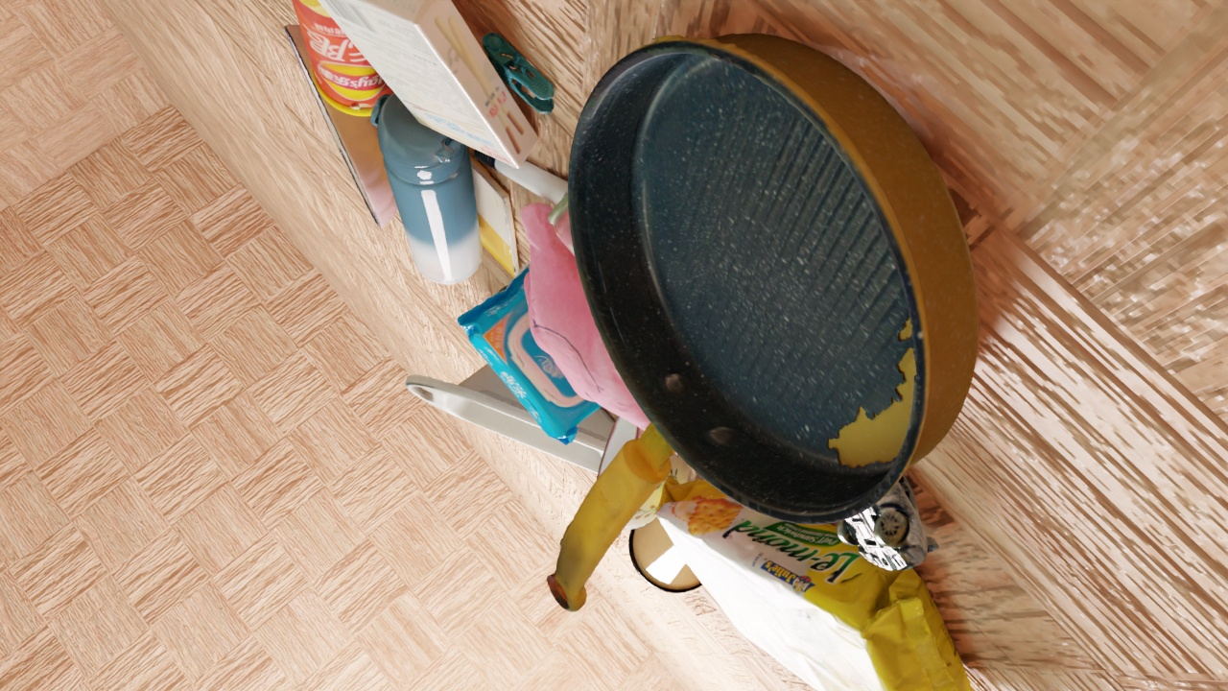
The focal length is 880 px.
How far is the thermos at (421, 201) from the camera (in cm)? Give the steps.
Opposite edges: (395, 95), (449, 285)
Actual size across the view ≈ 15.6 cm
Size in the image = √((449 - 395)² + (285 - 95)²) = 198 px
Distance = focal length · actual size / size in the image = 880 · 15.6 / 198 = 69.3 cm
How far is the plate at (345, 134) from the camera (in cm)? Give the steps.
Opposite edges: (293, 25), (389, 223)
Actual size across the view ≈ 20.3 cm
Size in the image = √((389 - 293)² + (223 - 25)²) = 220 px
Distance = focal length · actual size / size in the image = 880 · 20.3 / 220 = 81.2 cm
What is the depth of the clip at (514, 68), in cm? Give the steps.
Opposite edges: (482, 39), (554, 107)
Actual size across the view ≈ 5.6 cm
Size in the image = √((554 - 482)² + (107 - 39)²) = 99 px
Distance = focal length · actual size / size in the image = 880 · 5.6 / 99 = 49.8 cm
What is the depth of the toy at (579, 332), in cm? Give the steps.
Opposite edges: (535, 202), (624, 420)
Actual size across the view ≈ 16.5 cm
Size in the image = √((624 - 535)² + (420 - 202)²) = 235 px
Distance = focal length · actual size / size in the image = 880 · 16.5 / 235 = 61.8 cm
